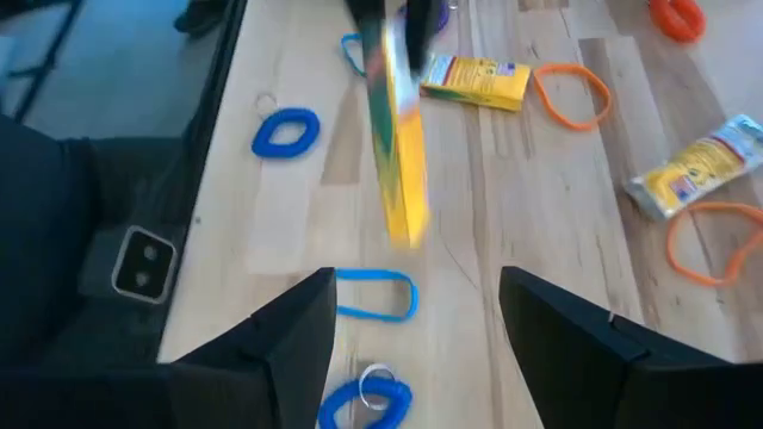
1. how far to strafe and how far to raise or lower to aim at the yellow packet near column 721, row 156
Right by 20 cm; up by 0 cm.
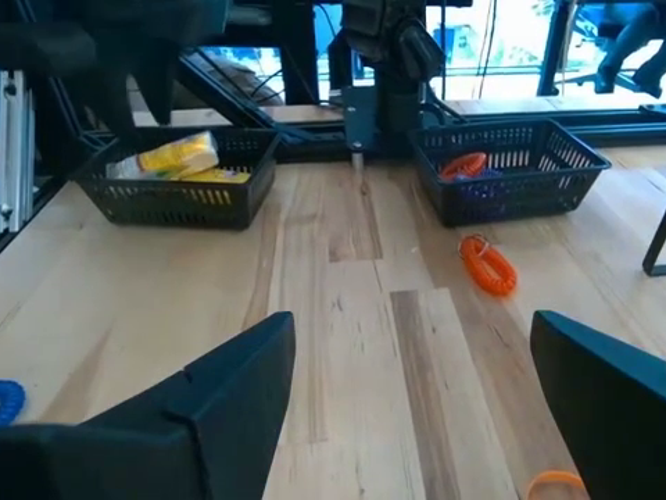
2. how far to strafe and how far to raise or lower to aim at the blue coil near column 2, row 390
Left by 23 cm; down by 11 cm.
